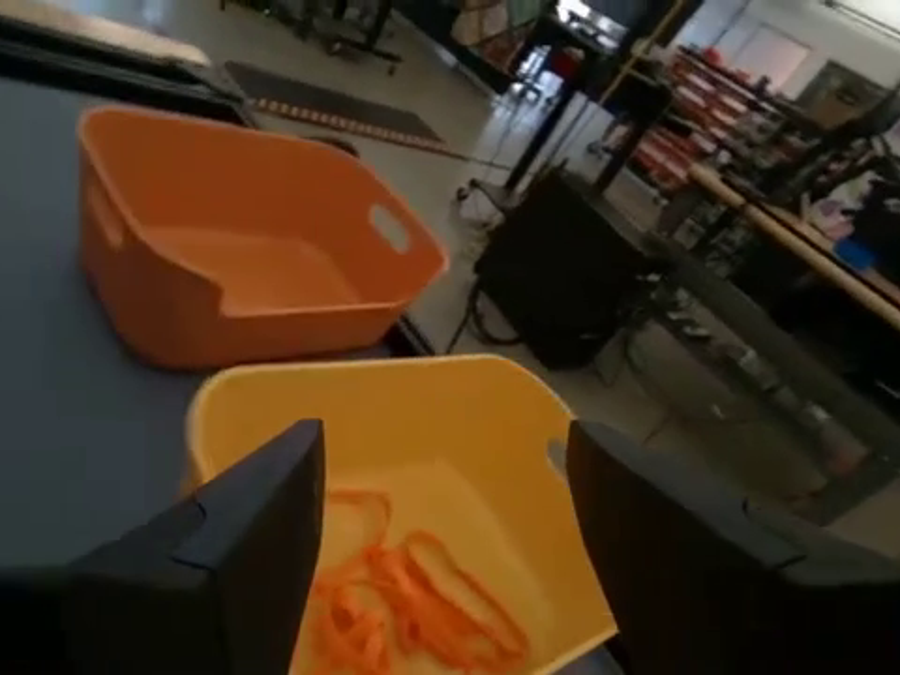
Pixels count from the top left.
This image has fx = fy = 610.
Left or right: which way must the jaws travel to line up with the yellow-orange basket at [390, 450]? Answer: left
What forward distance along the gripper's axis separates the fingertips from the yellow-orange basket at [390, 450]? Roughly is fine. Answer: 0.19m more.
